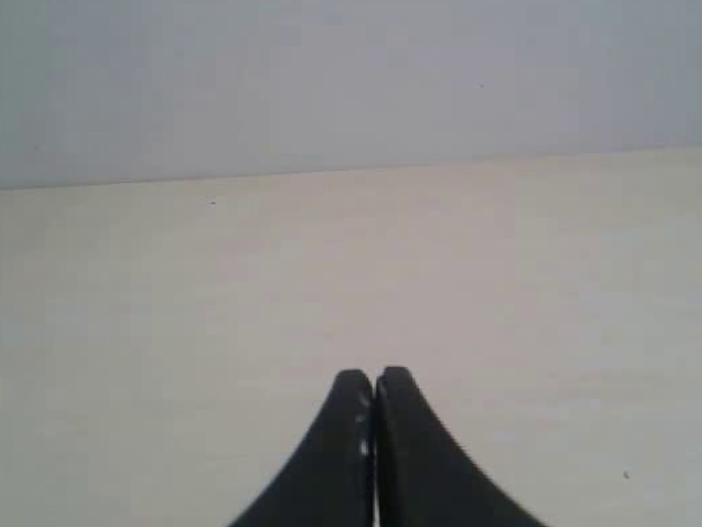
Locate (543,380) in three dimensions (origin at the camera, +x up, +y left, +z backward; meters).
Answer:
(-0.072, -0.118, -0.407)

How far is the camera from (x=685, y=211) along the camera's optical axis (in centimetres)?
57.4

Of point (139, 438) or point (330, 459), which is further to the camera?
point (139, 438)

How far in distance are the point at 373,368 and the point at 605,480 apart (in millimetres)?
150

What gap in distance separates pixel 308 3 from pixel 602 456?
1.494 ft

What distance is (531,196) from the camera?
61.8cm

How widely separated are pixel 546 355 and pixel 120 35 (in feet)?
1.587

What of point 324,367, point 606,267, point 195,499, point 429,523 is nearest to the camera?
point 429,523

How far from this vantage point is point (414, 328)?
1.507ft

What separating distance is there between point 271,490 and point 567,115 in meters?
0.648

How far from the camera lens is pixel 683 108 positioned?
655 millimetres

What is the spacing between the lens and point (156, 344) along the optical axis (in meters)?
0.464

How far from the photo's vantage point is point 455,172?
67.4 cm

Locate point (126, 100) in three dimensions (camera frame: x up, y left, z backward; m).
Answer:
(0.164, 0.226, -0.663)

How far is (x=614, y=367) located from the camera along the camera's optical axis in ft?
1.354

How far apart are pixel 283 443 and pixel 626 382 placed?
0.682ft

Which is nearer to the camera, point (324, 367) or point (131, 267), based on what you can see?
point (324, 367)

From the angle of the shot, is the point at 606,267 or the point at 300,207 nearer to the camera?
the point at 606,267

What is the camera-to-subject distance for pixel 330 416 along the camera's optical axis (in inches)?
3.88

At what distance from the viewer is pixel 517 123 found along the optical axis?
666 millimetres

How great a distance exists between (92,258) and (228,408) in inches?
9.56

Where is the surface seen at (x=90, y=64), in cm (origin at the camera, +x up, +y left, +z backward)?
(19.4, 25.4, -64.2)

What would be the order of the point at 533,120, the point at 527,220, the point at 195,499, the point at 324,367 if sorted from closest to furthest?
the point at 195,499 → the point at 324,367 → the point at 527,220 → the point at 533,120
